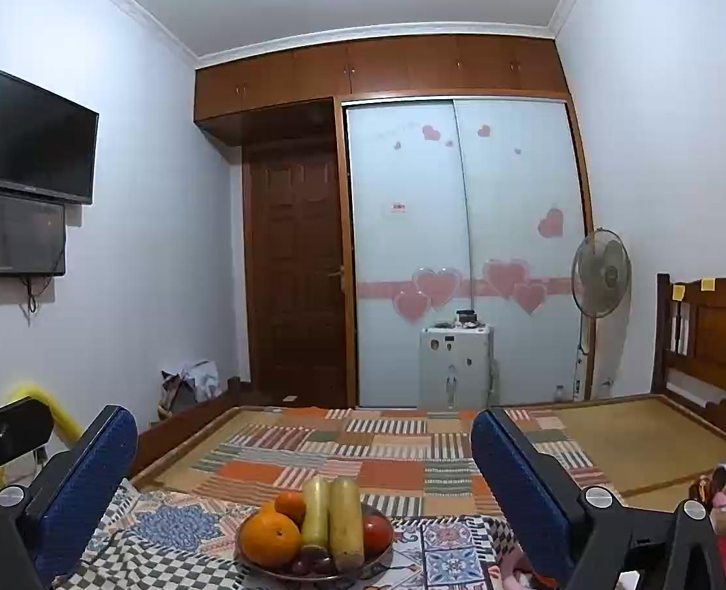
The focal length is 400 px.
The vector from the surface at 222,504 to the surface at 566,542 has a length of 2 ft.
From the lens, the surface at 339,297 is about 10 ft away.
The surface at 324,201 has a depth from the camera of 10 ft.
